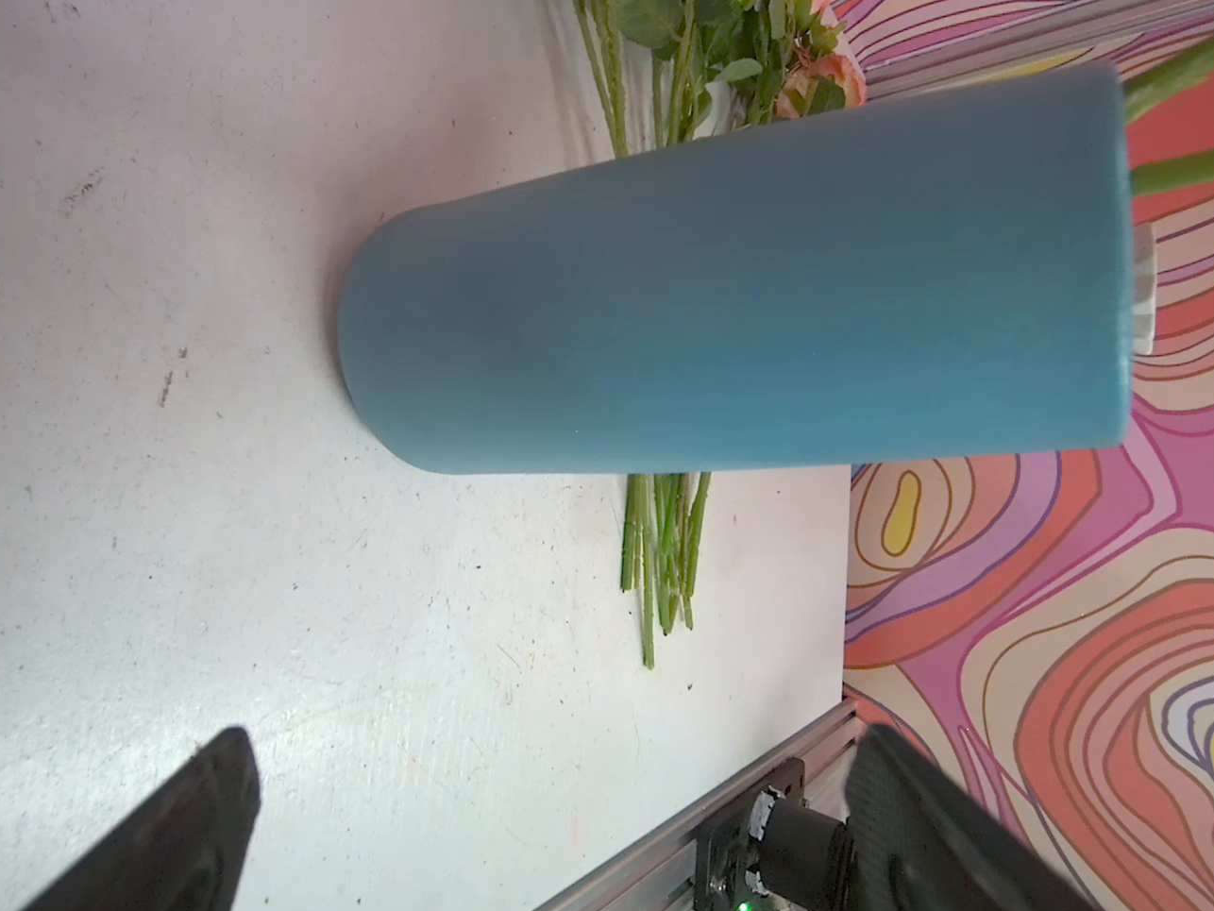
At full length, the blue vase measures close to 201mm.
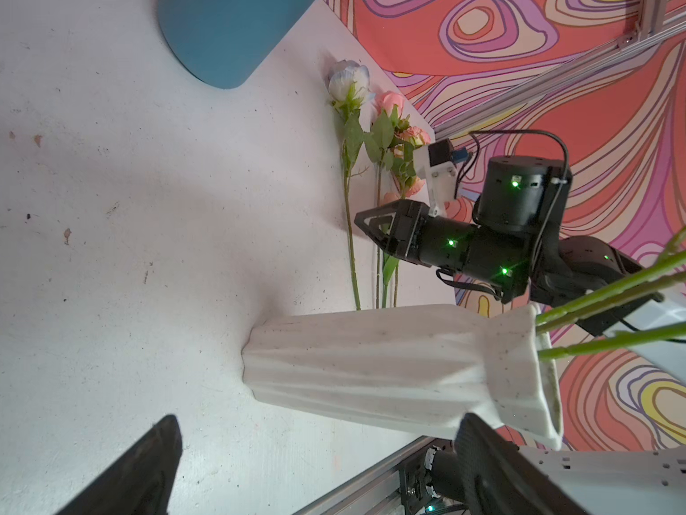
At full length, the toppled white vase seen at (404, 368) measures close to 240mm.
